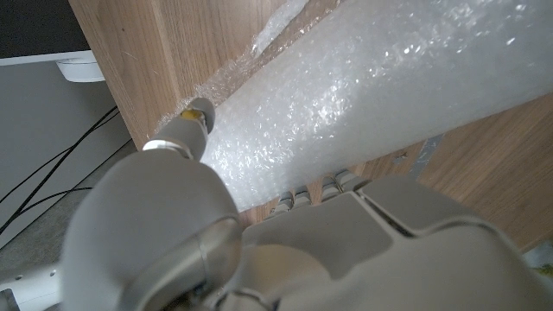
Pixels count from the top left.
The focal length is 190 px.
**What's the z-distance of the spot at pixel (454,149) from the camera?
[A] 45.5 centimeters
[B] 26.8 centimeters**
B

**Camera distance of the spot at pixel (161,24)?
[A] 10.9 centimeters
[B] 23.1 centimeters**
B

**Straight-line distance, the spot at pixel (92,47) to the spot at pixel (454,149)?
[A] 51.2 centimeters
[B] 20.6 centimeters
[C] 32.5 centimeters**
A

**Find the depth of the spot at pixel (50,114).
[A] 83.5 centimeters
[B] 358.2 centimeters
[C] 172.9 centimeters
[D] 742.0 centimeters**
A

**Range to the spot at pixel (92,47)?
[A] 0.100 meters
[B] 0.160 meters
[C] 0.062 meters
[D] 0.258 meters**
D

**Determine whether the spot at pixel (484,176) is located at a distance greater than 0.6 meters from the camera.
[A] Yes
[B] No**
B

